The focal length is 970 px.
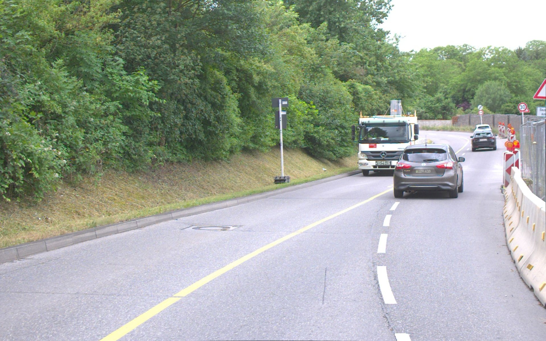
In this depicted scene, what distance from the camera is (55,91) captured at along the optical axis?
2063cm

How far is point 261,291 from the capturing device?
10.3 m

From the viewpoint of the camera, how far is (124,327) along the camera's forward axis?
8251mm

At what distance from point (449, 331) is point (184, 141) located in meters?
20.8

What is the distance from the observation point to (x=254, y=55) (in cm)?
2939

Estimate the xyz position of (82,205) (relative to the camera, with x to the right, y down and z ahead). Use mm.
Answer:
(-3810, 773, 19669)

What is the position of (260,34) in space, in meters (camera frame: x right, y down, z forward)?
(-0.30, -3.75, 27.81)

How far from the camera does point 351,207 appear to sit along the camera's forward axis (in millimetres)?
23287

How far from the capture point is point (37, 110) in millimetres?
19997

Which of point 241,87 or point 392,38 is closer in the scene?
point 241,87

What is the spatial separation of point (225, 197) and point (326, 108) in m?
22.7

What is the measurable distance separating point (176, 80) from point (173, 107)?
879 mm

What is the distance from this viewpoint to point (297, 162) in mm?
41235

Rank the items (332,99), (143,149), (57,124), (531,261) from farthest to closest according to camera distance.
(332,99)
(143,149)
(57,124)
(531,261)

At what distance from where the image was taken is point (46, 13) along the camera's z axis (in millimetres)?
20864

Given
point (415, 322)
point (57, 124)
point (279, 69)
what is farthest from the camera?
point (279, 69)

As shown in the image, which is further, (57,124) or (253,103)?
(253,103)

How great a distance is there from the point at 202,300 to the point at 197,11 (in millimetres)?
18173

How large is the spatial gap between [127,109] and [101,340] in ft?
55.6

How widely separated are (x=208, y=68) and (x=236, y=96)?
15.0ft

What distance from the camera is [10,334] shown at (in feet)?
25.7

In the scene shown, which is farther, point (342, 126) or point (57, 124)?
point (342, 126)

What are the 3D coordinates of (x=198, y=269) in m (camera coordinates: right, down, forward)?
(-0.90, 1.26, 12.03)
